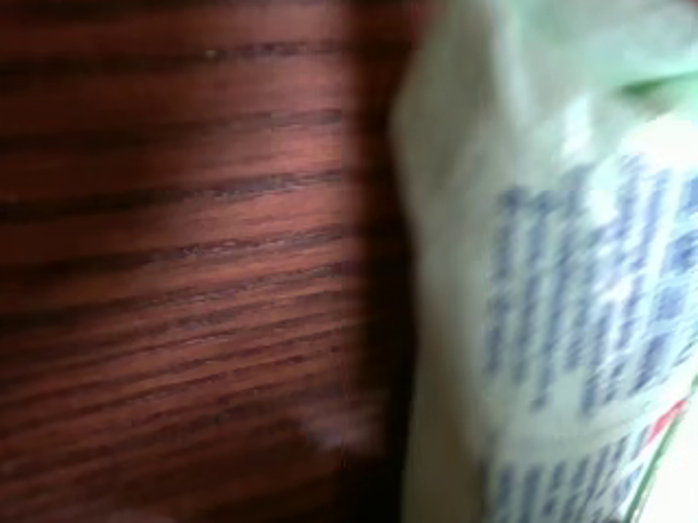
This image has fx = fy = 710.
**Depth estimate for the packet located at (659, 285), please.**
approximately 6.7 centimetres

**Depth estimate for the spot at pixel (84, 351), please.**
approximately 7.2 centimetres

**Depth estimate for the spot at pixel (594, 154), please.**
approximately 6.0 centimetres

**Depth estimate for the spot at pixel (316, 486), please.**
approximately 8.8 centimetres

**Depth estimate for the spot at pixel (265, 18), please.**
approximately 6.6 centimetres

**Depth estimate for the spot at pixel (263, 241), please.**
approximately 7.4 centimetres

